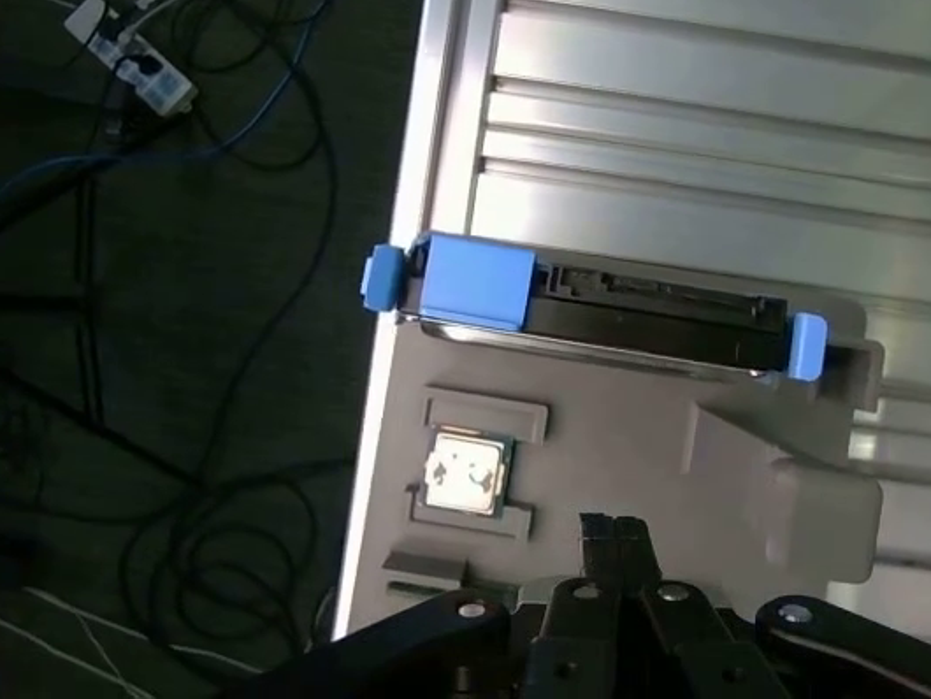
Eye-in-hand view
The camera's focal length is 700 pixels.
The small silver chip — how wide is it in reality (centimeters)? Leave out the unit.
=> 3.5
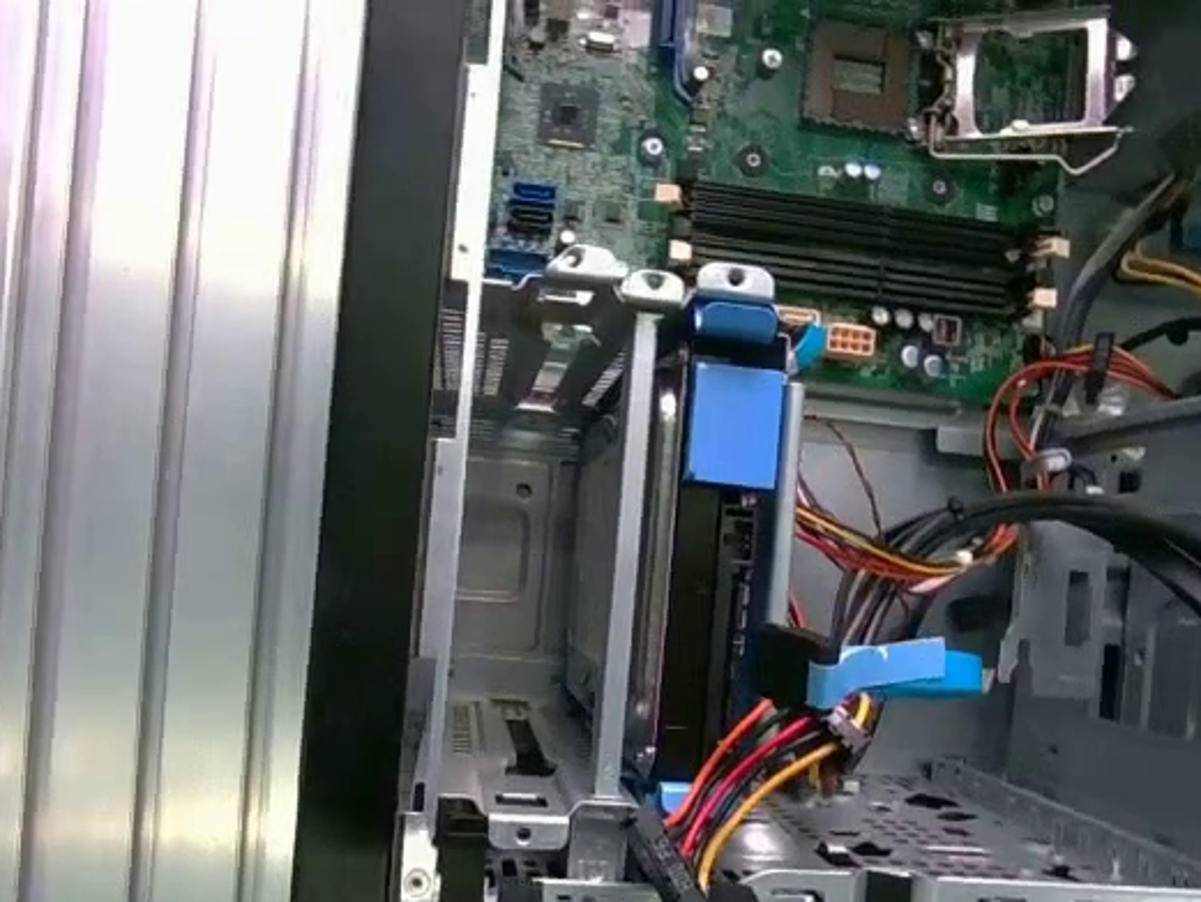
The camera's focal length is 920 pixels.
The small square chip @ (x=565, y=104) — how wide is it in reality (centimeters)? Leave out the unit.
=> 2.1
